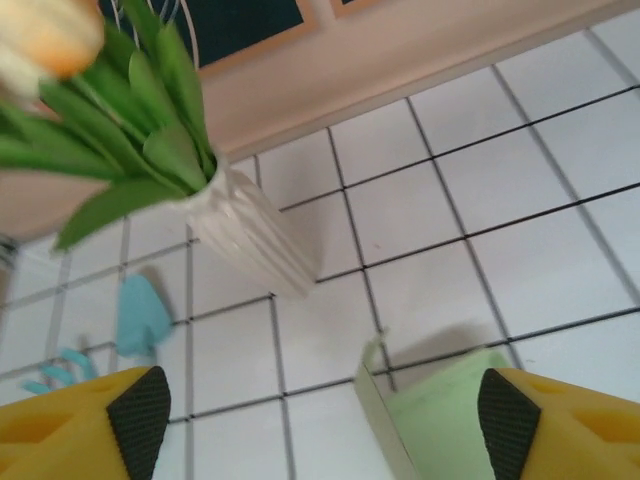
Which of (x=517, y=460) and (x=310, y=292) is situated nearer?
(x=517, y=460)

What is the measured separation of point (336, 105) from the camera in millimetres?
501

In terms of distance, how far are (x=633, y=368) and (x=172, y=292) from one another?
434 millimetres

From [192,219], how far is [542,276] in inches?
11.21

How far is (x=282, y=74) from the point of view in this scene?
462mm

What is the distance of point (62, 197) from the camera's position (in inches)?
22.59

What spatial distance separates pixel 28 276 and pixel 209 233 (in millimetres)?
444

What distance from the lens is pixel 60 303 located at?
0.51m

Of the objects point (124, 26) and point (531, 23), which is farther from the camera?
point (531, 23)

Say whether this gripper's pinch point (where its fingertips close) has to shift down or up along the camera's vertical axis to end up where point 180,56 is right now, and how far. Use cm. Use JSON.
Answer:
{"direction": "up", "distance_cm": 12.7}

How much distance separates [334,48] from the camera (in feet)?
1.46

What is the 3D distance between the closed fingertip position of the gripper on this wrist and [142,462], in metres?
0.04

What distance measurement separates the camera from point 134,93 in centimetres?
17.9

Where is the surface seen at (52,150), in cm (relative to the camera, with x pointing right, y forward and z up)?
(-12.2, 17.9, 4.2)

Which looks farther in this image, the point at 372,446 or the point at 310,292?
the point at 310,292

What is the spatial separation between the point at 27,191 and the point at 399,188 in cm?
51.5

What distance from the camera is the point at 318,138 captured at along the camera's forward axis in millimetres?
487

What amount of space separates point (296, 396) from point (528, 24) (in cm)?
47.6

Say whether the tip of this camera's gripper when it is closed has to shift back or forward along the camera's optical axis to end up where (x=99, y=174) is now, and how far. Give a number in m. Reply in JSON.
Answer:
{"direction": "forward", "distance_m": 0.107}

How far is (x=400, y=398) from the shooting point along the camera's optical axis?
0.33m

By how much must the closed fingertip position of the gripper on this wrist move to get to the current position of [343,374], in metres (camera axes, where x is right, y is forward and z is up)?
(0.021, 0.257, -0.083)

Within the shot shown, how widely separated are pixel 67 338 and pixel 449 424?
0.45m

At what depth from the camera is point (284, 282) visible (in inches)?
14.18

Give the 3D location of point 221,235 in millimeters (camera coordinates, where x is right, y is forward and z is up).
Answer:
(-68, 279, 5)

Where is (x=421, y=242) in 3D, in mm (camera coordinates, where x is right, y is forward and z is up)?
(99, 381, 0)

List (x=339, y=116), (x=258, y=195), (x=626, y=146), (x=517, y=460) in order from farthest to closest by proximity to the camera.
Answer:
1. (x=339, y=116)
2. (x=626, y=146)
3. (x=258, y=195)
4. (x=517, y=460)

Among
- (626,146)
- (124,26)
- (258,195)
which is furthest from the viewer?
(124,26)
